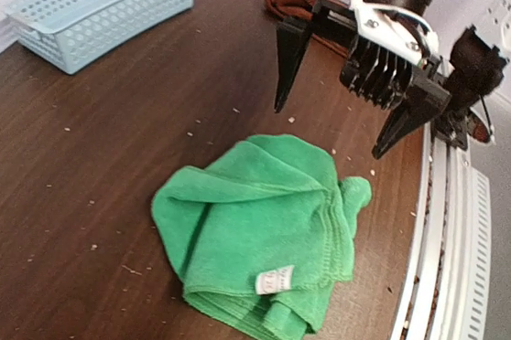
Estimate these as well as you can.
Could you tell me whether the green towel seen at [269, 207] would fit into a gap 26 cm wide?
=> Yes.
